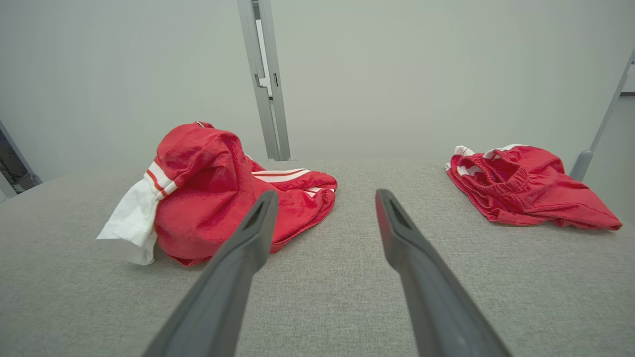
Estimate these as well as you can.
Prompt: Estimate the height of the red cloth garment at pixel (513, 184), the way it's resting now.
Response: 2.1 inches

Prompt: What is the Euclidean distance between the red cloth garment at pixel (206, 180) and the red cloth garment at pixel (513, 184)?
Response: 13.0 inches

